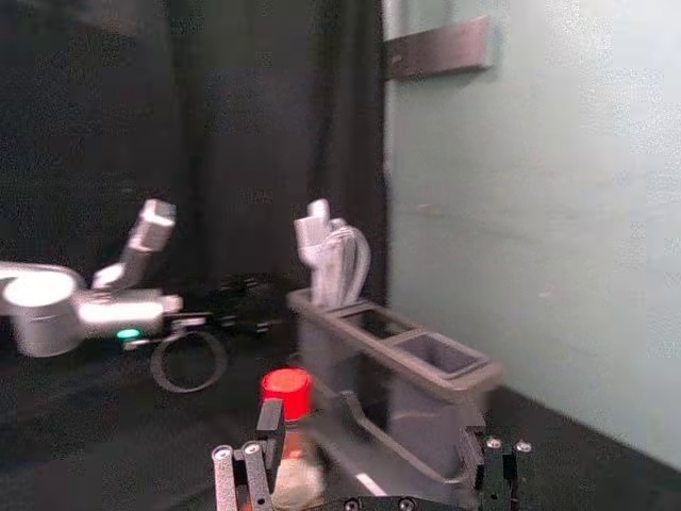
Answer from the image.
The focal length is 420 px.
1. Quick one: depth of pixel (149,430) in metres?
0.482 m.
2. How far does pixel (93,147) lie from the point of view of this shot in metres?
0.804 m.
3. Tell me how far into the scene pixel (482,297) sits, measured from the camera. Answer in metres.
0.961 m.
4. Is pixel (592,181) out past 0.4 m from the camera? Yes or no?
Yes.
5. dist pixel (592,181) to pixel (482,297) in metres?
0.338 m.
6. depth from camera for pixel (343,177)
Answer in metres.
1.096 m.
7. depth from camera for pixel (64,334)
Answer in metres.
0.468 m.
